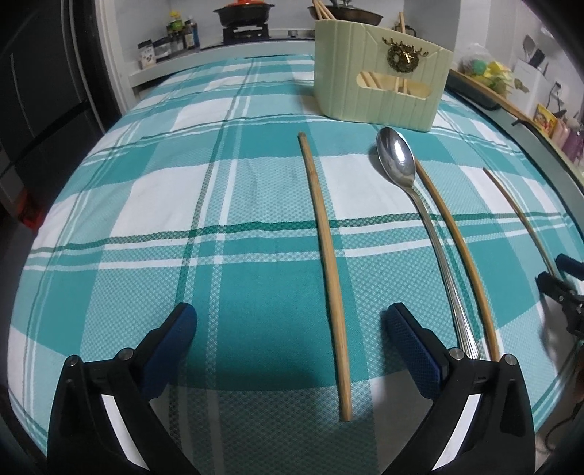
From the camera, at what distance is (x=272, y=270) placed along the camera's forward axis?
12.3 centimetres

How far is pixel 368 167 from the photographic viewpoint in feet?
0.580

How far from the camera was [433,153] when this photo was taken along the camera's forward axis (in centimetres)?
20.2

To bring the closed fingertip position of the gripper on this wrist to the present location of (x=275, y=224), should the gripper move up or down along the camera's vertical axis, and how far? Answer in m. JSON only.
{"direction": "up", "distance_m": 0.046}

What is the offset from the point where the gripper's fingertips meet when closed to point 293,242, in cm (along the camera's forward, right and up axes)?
(0.3, 0.2, 3.5)

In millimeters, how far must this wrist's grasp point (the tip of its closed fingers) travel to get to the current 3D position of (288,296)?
18

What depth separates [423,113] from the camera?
0.694 feet

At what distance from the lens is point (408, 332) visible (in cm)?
8.1

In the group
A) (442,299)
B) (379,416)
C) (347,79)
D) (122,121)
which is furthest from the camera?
(122,121)

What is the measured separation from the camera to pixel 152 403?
76 mm

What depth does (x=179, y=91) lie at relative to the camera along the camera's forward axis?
0.356m

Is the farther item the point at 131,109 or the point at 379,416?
the point at 131,109

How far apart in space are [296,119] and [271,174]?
0.358ft

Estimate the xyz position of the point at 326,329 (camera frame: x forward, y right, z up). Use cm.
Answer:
(10.4, 1.8, -4.3)

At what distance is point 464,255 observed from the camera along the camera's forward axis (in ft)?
0.405

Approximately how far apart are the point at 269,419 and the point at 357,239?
4.36 inches

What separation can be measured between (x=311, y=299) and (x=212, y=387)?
0.222 feet

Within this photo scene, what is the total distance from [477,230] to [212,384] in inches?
8.45

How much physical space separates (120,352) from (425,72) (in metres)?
0.334

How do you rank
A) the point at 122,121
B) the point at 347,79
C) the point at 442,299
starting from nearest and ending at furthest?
the point at 442,299
the point at 347,79
the point at 122,121

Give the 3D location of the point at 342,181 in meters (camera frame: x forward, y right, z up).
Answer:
(0.166, 0.040, 0.047)

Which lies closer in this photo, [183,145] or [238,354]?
[238,354]

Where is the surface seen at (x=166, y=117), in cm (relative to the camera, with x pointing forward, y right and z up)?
(26.2, -18.4, 18.5)

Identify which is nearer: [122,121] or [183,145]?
[183,145]

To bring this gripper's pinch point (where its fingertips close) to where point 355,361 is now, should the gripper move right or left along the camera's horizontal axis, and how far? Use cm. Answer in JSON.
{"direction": "right", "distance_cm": 3.1}

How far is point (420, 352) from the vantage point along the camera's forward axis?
0.228 ft
